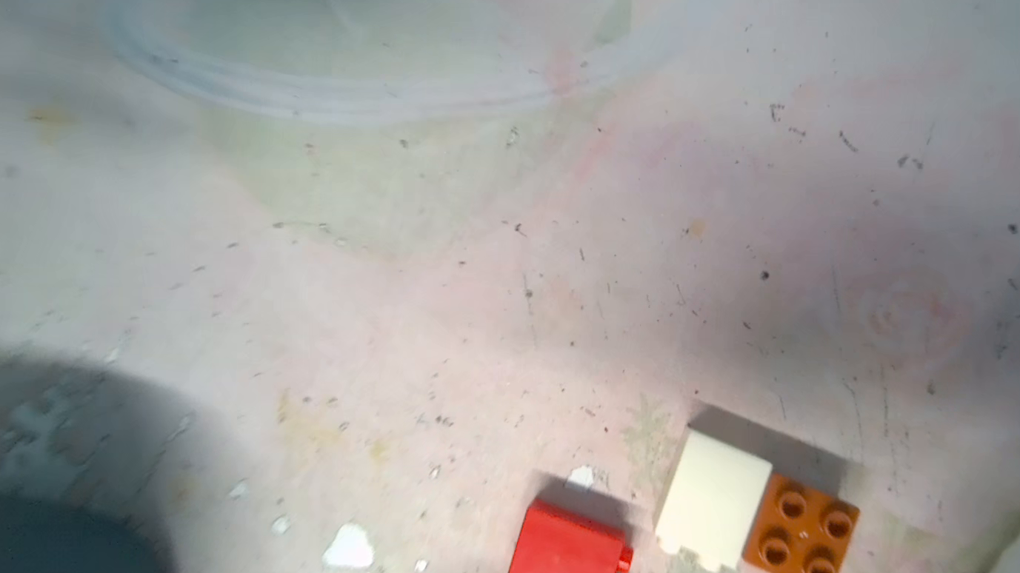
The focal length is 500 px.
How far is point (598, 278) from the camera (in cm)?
20.7
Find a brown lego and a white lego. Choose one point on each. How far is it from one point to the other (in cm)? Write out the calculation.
Brown lego: at (798, 543), depth: about 17.7 cm
White lego: at (719, 478), depth: about 18.4 cm
Offset in the image plane: about 3.3 cm
Depth offset = 18.4 - 17.7 = 0.7 cm
Total distance = sqrt(offset in the image plane^2 + depth offset^2) = sqrt(3.3^2 + 0.7^2) = 3.4 cm
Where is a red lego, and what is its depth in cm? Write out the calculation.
Location: (571, 548)
Edges: (517, 542), (618, 572)
Span in the image = sqrt((618 - 517)^2 + (572 - 542)^2) = 105 px
Actual span: about 3.9 cm
Distance from the camera = focal length * actual span / span in the image = 500 * 3.9 / 105 = 18.6 cm
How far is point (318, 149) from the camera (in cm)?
22.0
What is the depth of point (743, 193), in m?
0.204
